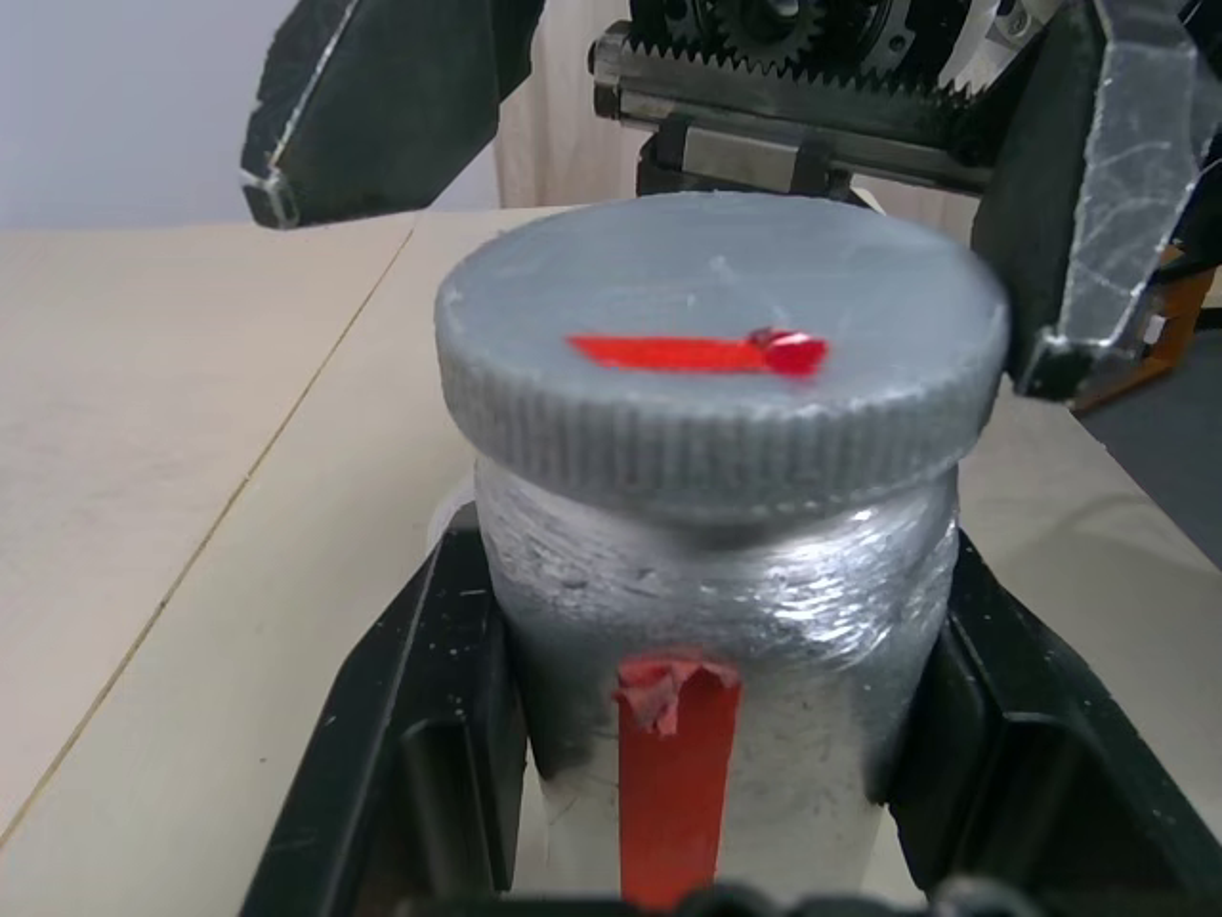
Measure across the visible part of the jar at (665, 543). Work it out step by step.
Actual size: about 4.0 cm
Endpoints: (483, 538), (956, 552)
Size in pixels = sqrt((956 - 483)^2 + (552 - 538)^2) = 473 px
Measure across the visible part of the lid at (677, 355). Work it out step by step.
Actual size: about 4.2 cm
Endpoints: (440, 355), (1003, 355)
Size in pixels = 1003 - 440 = 563 px
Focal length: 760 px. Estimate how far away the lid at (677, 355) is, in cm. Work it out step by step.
Distance from the camera = focal length * actual size / size in pixels = 760 * 4.2 / 563 = 5.7 cm
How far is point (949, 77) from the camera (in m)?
0.104
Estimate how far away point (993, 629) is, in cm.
6.6
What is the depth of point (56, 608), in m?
0.255
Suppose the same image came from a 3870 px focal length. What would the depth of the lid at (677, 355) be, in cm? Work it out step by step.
Distance from the camera = focal length * actual size / size in pixels = 3870 * 4.2 / 563 = 28.9 cm
